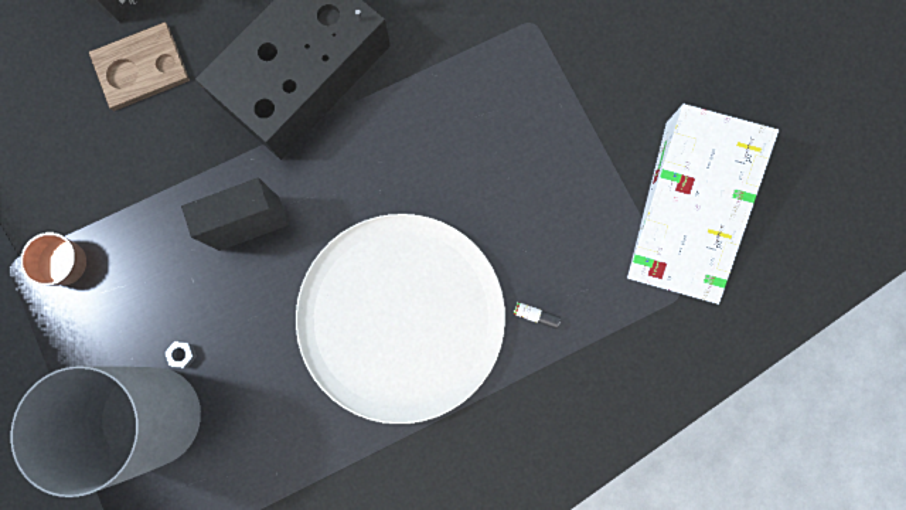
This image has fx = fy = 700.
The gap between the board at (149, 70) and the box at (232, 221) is 17.0 cm.
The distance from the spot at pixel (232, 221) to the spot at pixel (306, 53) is 20.1 cm.
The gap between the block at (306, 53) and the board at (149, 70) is 4.1 cm.
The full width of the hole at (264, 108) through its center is 2.2 cm.
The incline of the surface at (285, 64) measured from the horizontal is 0 degrees.
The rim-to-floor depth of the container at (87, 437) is 15.1 cm.
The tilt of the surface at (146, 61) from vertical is 90 degrees.
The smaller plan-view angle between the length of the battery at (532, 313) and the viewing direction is 70 degrees.
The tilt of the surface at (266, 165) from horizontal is 0 degrees.
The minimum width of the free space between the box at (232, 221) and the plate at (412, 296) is 5.2 cm.
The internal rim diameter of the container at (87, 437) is 10.7 cm.
